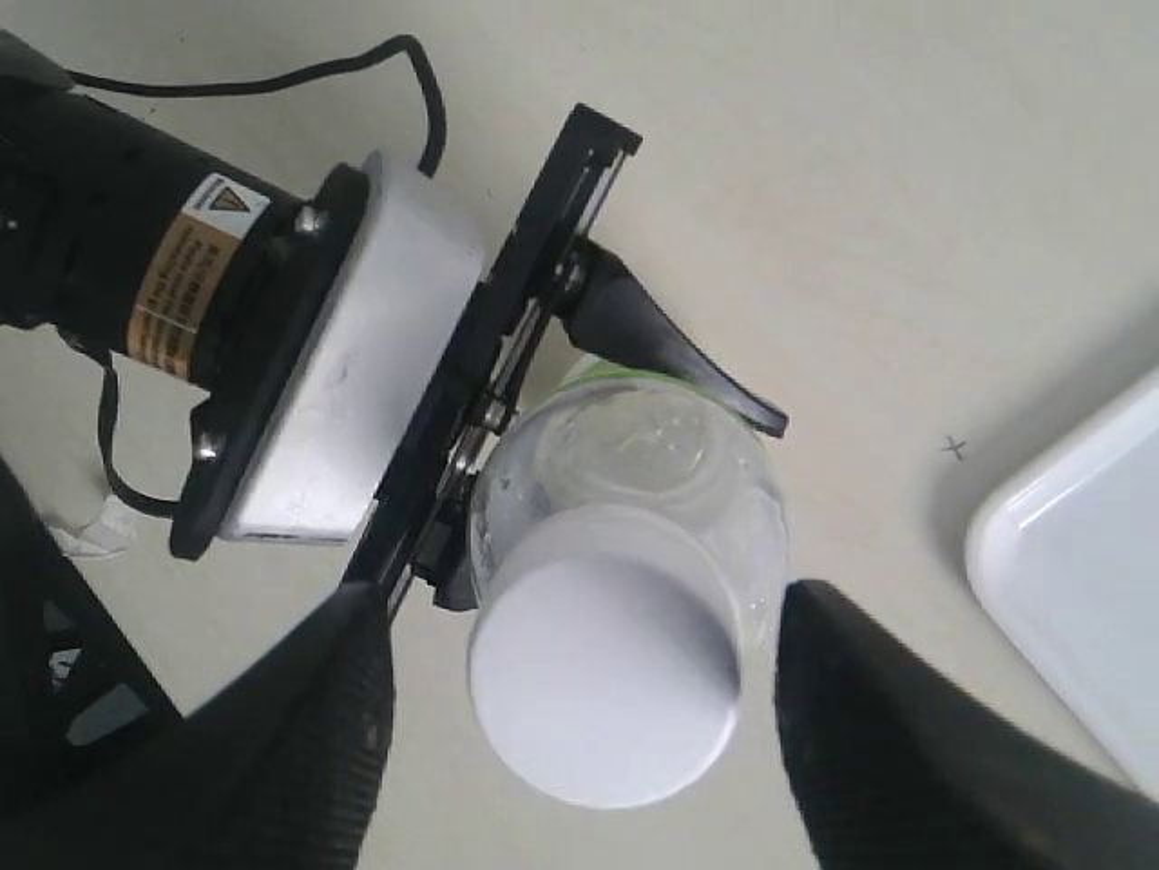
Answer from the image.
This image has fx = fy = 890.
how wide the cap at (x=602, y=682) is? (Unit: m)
Something like 0.038 m.
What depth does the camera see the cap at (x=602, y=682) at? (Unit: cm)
Somewhere near 12.5 cm.
